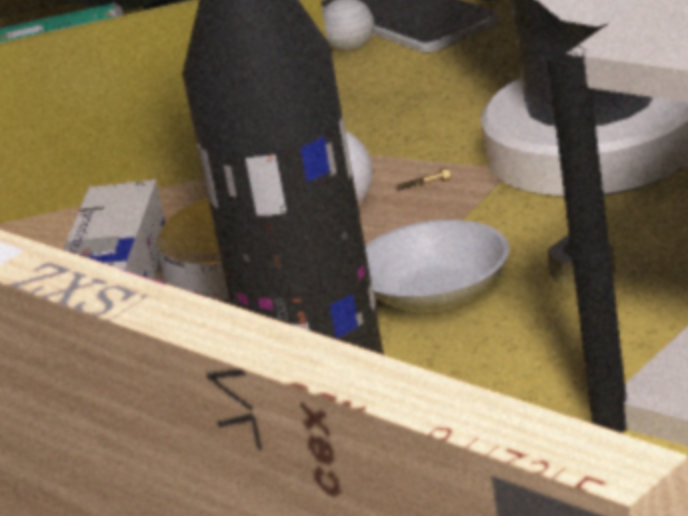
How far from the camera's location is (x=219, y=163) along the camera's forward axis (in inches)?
41.40

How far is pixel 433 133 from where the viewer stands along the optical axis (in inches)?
54.91

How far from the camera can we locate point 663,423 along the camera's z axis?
1.031 m

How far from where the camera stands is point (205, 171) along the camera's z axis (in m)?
1.069

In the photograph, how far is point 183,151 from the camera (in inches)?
54.23

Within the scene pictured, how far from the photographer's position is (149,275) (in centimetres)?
126.0

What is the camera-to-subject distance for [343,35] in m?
1.519
